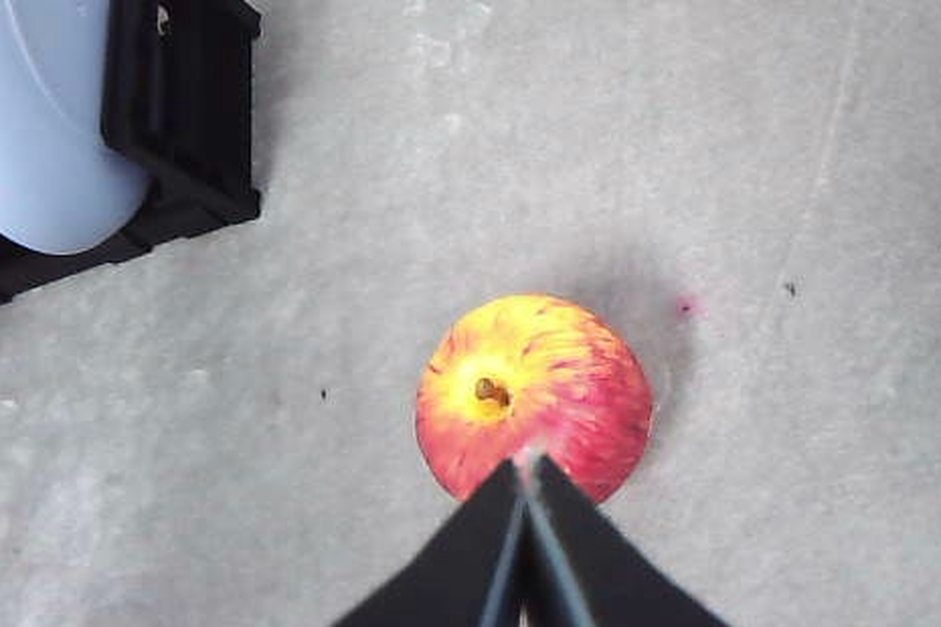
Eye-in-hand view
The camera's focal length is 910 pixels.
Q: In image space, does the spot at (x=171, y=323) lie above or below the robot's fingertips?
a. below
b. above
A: b
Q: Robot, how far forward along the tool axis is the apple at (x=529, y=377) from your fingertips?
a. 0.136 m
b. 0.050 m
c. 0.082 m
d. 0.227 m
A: a
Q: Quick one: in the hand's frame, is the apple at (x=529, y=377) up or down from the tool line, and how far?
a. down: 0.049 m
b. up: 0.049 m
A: a
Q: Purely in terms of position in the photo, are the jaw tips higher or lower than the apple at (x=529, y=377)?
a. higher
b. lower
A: b
